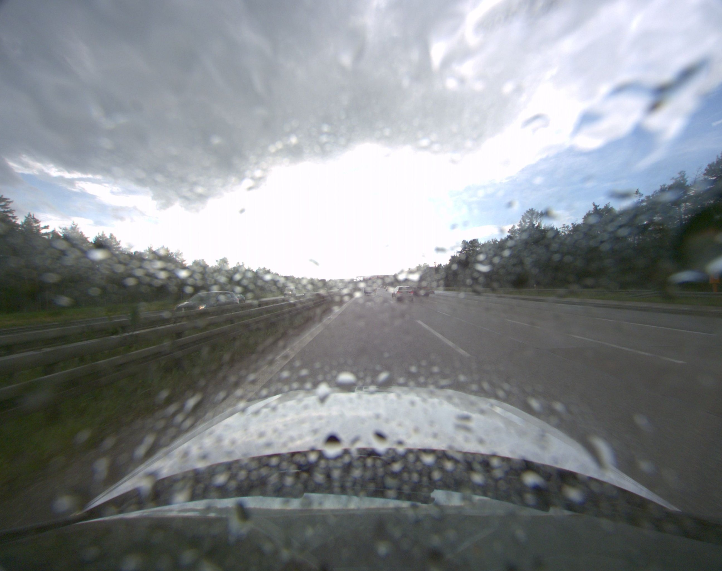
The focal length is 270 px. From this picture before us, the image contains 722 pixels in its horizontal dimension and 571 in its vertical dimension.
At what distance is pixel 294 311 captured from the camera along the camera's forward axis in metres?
11.6

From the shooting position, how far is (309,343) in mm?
6922

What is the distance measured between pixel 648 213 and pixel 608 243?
5198 mm

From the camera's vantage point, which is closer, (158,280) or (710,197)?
(710,197)

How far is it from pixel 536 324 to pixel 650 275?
34.1 metres

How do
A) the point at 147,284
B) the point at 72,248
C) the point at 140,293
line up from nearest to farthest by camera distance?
1. the point at 72,248
2. the point at 140,293
3. the point at 147,284

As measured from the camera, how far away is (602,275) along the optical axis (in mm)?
44718

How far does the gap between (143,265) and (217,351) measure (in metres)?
67.1

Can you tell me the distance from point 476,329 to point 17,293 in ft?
196

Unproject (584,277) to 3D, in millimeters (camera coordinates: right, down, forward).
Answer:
(34108, -959, 42243)

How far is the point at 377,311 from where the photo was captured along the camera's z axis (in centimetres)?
1532

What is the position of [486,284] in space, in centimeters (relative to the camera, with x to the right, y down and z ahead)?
(3301, 15, 7394)

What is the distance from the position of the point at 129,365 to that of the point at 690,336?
11942 millimetres

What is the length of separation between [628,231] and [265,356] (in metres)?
42.7

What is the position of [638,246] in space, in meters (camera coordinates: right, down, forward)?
(32.26, -4.35, 31.94)

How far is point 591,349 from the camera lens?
575 centimetres

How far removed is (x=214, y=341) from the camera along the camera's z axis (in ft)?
18.9

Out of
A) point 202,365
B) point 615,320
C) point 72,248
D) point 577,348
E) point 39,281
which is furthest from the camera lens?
point 72,248

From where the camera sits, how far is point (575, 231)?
51.5 m

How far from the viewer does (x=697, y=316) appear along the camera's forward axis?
10439 mm

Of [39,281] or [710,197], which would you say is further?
[39,281]

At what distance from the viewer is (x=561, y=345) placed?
6175mm

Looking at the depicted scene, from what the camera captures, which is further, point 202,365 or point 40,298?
point 40,298
